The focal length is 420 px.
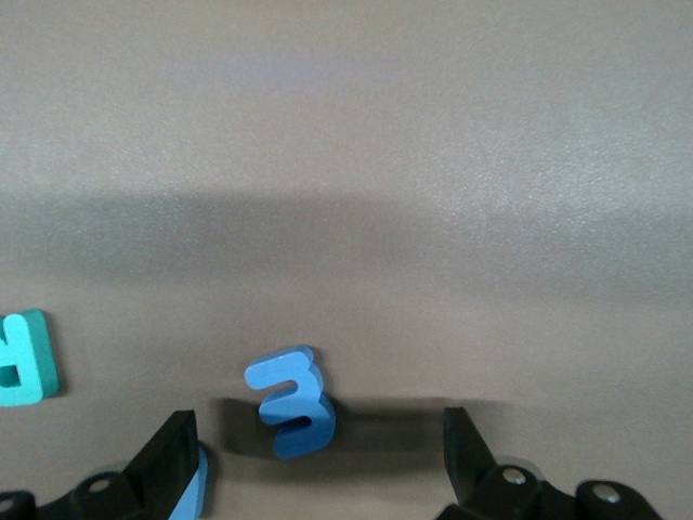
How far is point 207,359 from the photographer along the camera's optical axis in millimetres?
155

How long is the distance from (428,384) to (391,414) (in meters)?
0.02

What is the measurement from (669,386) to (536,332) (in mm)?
50

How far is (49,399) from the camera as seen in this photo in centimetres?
16.1

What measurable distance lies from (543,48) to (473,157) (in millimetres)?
41

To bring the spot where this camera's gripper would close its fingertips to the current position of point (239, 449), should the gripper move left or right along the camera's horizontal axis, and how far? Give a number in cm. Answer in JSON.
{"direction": "left", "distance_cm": 3.1}

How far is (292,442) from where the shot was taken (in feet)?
0.48

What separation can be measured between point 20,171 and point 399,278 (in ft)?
0.47

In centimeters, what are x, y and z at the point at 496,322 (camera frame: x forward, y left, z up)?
(14.6, -5.1, -2.1)

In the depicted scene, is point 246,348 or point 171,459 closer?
point 171,459

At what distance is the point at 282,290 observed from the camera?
150 mm

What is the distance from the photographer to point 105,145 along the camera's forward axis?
0.15m

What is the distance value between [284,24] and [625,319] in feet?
0.50

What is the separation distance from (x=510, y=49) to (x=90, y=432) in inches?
8.13

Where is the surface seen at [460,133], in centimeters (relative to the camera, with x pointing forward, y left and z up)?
(13.9, -3.7, 4.3)

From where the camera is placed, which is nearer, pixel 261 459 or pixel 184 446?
pixel 184 446

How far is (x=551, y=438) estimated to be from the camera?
150mm

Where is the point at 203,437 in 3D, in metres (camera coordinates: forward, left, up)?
(0.158, 0.056, -0.067)

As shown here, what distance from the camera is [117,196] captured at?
0.490 feet

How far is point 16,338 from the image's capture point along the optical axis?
15.1cm

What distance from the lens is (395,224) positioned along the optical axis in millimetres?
144

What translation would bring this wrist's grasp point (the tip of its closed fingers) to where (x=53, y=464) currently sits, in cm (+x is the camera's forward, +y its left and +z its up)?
(0.0, 10.6, -2.0)

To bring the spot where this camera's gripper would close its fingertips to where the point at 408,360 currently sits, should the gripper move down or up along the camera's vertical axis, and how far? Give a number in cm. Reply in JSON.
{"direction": "up", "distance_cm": 2.5}

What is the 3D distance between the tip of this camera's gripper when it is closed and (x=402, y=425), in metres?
0.03

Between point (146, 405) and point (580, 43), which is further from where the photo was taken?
point (146, 405)
